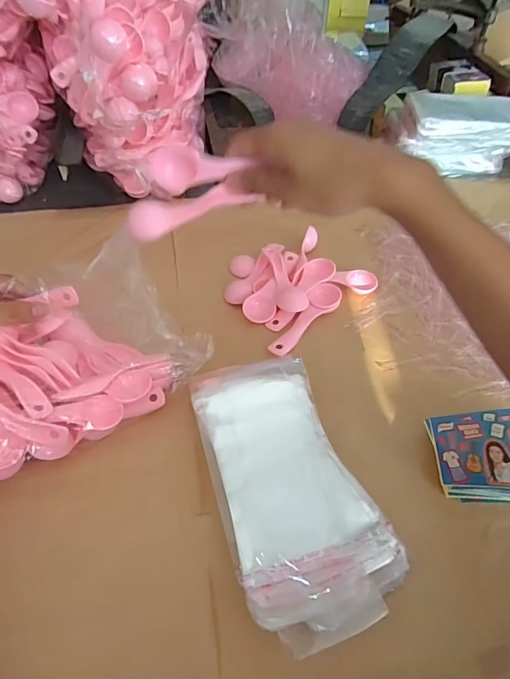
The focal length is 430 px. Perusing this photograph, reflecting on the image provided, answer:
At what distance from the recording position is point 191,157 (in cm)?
32.9

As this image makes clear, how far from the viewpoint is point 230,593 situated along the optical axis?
308 mm

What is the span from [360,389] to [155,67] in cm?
43.6

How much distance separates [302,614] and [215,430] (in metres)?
0.143

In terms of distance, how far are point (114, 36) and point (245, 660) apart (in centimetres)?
58.3

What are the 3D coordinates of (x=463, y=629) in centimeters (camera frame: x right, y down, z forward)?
(14.5, 20.2, 29.9)

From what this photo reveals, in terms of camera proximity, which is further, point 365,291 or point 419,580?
point 365,291

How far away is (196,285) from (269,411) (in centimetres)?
20.9

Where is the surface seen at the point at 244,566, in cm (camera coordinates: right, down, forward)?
(-0.7, 15.5, 29.2)

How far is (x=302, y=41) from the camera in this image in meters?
0.576

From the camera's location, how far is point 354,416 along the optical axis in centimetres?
39.9

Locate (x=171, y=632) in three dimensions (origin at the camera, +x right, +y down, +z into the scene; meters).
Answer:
(-0.058, 0.205, 0.299)

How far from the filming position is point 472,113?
64.6cm

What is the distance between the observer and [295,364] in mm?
391

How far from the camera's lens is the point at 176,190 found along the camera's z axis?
0.338m

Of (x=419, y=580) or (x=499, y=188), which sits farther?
(x=499, y=188)

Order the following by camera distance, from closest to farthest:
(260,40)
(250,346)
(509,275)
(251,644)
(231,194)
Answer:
(509,275) → (251,644) → (231,194) → (250,346) → (260,40)

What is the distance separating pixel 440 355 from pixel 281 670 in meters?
0.312

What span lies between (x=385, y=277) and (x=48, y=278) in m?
0.369

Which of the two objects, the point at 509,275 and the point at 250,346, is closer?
the point at 509,275

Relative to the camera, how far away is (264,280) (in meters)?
0.499

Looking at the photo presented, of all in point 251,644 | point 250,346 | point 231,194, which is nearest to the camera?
point 251,644

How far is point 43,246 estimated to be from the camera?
1.944 feet
